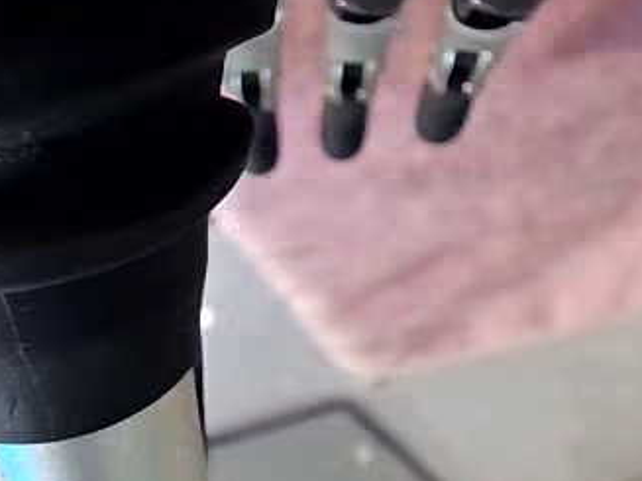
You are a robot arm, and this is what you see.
Work out how far the spot at (552, 101) is from the camera's viewpoint. Answer: Approximately 23.8 centimetres.
Which sits in front relative to the camera, the spot at (59, 442) or the spot at (517, 75)? Answer: The spot at (59, 442).
closest to cam between the spot at (36, 307) and the spot at (533, 34)? Answer: The spot at (36, 307).
the spot at (44, 346) further than 9 centimetres from cam Answer: No.
How far into the scene is the spot at (97, 281), counting from the camera? Answer: Approximately 6.2 centimetres.
how far is the spot at (59, 442) from the spot at (552, 101) in real life Answer: Approximately 22.2 centimetres.
Taking depth into account, what's the distance between the spot at (533, 34) and the spot at (44, 346)? Answer: Approximately 20.4 centimetres.
I want to know how far the spot at (36, 307) is from the spot at (97, 281). Answer: Approximately 0.7 centimetres.
